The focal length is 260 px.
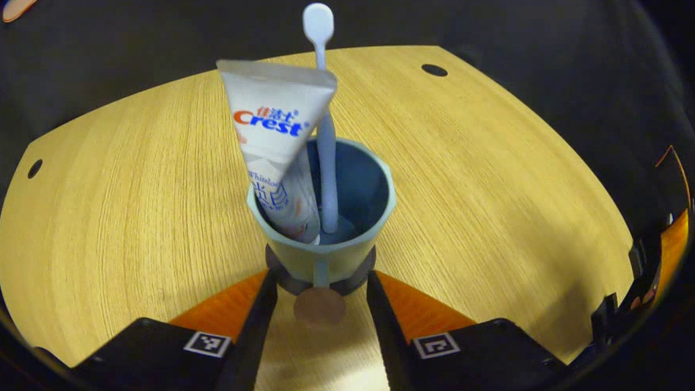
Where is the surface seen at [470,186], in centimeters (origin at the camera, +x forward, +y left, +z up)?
(26.8, -14.4, 0.8)

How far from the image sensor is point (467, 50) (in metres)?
0.477

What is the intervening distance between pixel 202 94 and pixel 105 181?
21.5 cm

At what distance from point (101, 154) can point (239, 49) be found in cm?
29.6

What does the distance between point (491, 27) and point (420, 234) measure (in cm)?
54.0

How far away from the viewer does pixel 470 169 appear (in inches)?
11.13

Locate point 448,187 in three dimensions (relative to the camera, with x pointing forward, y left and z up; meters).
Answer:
(0.265, -0.113, 0.008)

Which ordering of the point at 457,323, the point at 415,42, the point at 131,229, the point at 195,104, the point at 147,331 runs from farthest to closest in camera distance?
the point at 415,42 > the point at 195,104 > the point at 131,229 > the point at 457,323 > the point at 147,331

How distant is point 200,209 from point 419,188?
22.8cm

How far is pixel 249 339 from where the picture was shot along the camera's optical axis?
0.078 meters

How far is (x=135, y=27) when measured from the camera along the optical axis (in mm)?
173

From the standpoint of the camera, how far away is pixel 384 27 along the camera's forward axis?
1.247 ft

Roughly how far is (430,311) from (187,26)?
436mm

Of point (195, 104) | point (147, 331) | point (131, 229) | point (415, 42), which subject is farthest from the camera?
point (415, 42)

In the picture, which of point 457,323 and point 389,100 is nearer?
point 457,323

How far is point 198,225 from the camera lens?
0.213m

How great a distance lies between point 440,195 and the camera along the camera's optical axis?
0.258 meters

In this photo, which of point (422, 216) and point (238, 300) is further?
point (422, 216)

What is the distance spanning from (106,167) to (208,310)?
32.4 cm

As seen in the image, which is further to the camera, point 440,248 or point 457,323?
point 440,248

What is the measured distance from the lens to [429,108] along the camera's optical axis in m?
0.340

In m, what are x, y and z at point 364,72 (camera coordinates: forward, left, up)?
(0.377, -0.034, 0.234)

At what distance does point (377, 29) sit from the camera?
0.380 m
